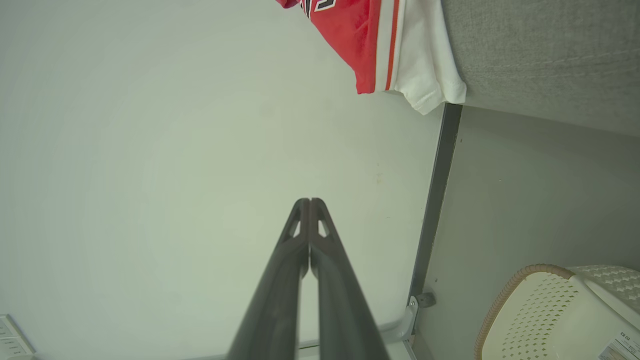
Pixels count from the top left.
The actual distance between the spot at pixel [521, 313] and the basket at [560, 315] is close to 8.3 cm.
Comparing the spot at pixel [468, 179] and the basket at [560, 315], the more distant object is the spot at pixel [468, 179].
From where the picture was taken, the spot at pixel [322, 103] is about 56.6 cm away.
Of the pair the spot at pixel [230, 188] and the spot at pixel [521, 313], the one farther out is the spot at pixel [230, 188].
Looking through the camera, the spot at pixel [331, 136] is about 60.5 cm away.
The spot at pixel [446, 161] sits 68.8 cm from the camera.
